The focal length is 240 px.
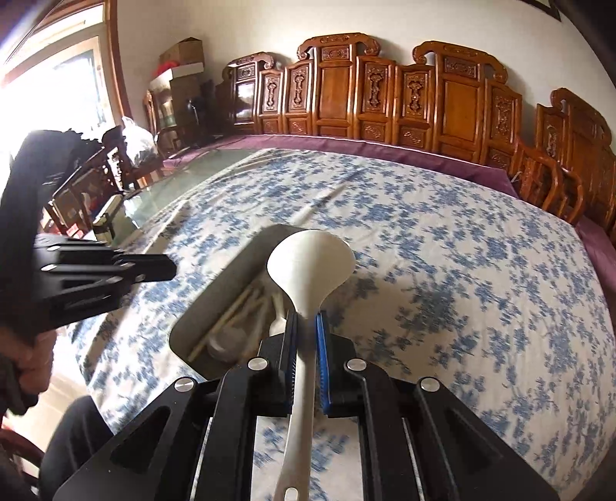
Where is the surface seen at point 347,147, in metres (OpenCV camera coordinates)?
(0.199, -0.551, 1.053)

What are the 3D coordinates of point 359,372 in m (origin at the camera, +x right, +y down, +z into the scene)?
(0.018, 0.039, 0.075)

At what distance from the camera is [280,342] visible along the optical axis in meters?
0.095

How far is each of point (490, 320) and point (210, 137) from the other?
1.955 metres

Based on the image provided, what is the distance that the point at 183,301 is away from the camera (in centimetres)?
29.9

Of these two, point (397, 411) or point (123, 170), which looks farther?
point (123, 170)

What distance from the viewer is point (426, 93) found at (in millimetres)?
876

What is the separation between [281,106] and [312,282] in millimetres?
1579

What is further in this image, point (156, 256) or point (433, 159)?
point (433, 159)

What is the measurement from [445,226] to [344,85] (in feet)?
3.812

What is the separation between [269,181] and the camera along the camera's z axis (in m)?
0.557

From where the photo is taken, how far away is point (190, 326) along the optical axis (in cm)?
22.7

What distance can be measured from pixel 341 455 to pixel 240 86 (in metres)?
1.995

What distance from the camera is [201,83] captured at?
4.763 feet

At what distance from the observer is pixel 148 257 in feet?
0.526

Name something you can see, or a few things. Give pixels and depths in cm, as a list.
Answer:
- large white rice paddle (311,266): 13.1 cm
- tray (235,266): 27.6 cm

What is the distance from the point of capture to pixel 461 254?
319 mm

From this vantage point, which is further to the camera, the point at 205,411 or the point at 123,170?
the point at 123,170
